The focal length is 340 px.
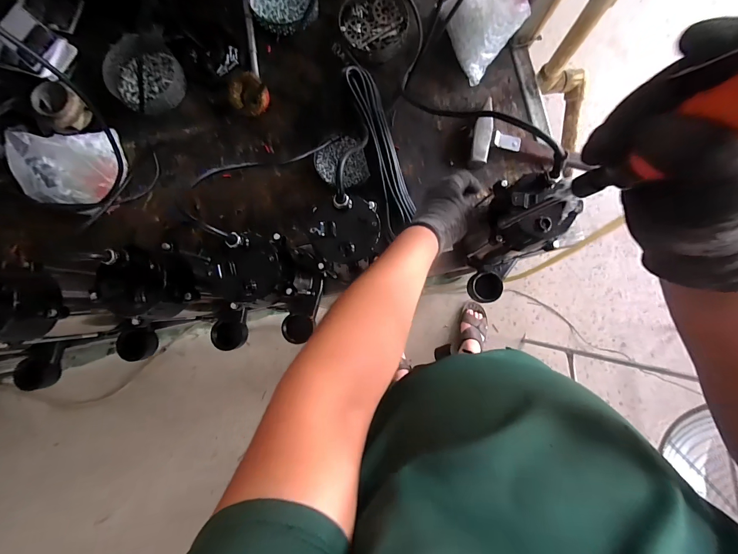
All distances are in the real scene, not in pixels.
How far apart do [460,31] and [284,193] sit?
0.44m

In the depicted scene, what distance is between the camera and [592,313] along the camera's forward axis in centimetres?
141.5

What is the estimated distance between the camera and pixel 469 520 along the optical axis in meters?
0.22

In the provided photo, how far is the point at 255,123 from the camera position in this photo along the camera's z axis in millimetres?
665

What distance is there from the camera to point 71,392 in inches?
54.29

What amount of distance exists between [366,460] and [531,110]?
0.69m

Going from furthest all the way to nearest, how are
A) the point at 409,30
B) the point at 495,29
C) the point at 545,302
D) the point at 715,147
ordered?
the point at 545,302 > the point at 409,30 > the point at 495,29 > the point at 715,147

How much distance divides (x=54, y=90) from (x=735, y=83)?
3.080 feet

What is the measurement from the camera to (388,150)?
59.9 cm

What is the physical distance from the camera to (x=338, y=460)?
0.24 meters

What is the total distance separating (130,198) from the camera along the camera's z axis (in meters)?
0.63

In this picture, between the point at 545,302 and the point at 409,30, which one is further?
the point at 545,302

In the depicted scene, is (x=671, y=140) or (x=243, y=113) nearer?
(x=671, y=140)

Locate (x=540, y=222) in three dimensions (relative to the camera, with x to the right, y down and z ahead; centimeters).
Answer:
(20.4, -6.6, 40.8)

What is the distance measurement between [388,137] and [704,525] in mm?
595

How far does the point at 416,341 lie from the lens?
4.427ft

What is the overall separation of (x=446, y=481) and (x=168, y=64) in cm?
84.3

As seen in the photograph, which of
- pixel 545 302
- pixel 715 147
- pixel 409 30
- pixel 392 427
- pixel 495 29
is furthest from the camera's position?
pixel 545 302

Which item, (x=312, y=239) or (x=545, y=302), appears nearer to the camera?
(x=312, y=239)

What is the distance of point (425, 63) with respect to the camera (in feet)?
2.18

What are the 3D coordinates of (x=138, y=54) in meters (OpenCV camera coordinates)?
(-0.446, -0.430, 0.660)

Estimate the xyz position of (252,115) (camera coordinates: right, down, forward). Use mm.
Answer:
(-219, -302, 641)

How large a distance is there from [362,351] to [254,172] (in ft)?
1.62
